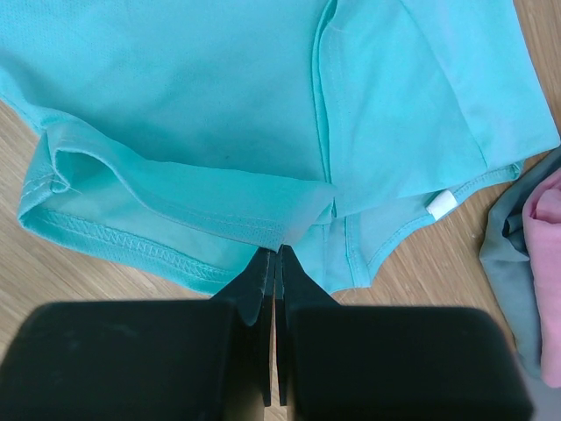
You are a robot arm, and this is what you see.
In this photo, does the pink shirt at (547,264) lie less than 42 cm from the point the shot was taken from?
Yes.

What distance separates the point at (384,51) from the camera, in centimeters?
Looks like 24.7 cm.

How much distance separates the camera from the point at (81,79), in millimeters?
It's roughly 201 mm from the lens.

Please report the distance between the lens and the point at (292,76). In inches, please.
The camera is 9.2 in from the point at (292,76).

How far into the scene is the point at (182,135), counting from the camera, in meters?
That's 0.225 m.

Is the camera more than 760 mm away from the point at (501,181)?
No.

